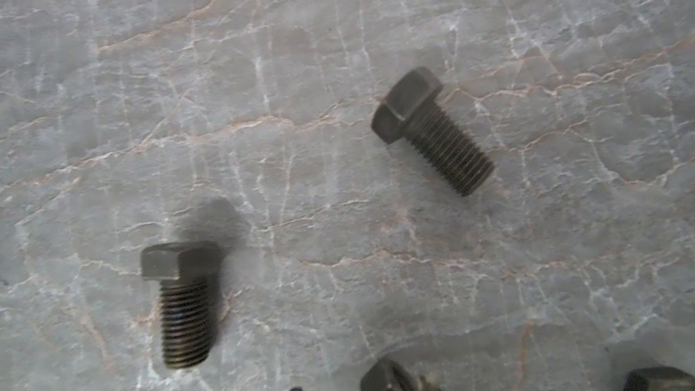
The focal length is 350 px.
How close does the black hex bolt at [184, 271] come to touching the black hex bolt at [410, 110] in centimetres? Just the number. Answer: 6.7
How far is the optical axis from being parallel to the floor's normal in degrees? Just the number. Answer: 15
